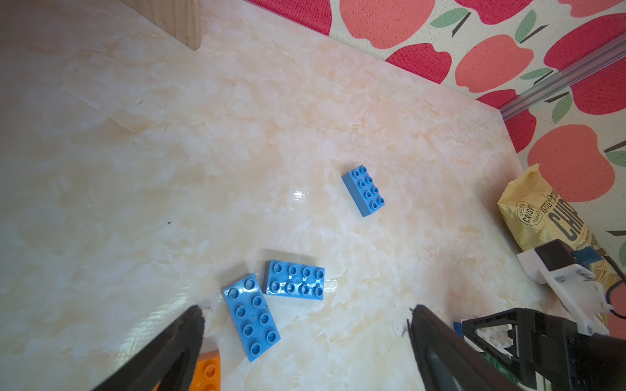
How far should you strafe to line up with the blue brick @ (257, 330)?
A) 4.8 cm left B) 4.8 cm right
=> A)
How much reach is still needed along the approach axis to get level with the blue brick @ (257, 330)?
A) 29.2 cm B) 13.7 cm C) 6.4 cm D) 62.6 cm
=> C)
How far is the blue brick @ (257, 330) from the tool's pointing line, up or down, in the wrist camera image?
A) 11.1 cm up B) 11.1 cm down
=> B)
